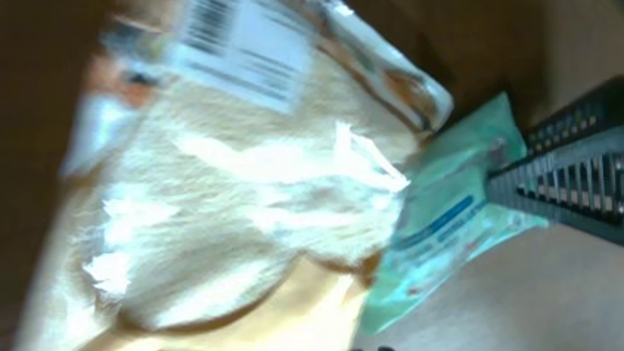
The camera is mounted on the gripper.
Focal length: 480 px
Q: Give the 3D distance separating the surface at column 160, row 285 and the surface at column 130, row 196. [inches] Leave out the unit.
A: 1.4
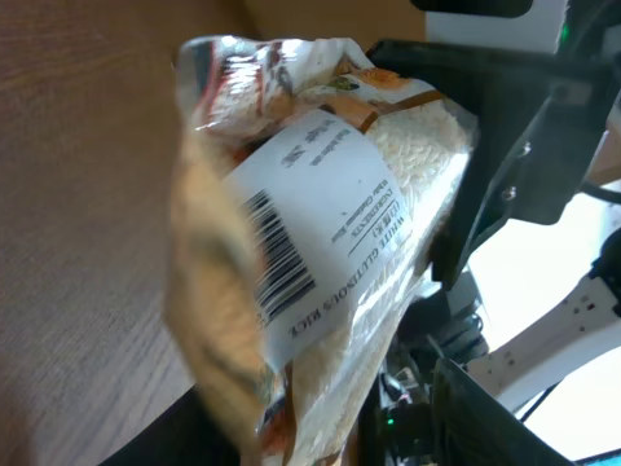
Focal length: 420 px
Q: Give the 3D distance separating the surface at column 413, row 127 and the surface at column 123, row 356. [inches] Leave out the unit.
A: 8.1
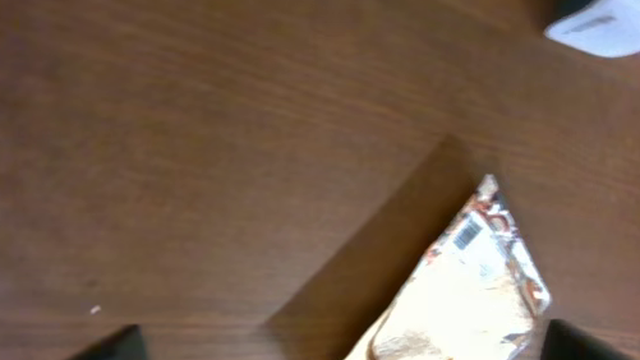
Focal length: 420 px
Q: Give the 3D distance separating the surface at column 598, row 137 and the surface at column 90, row 262. [inches] Leave out the unit.
A: 16.4
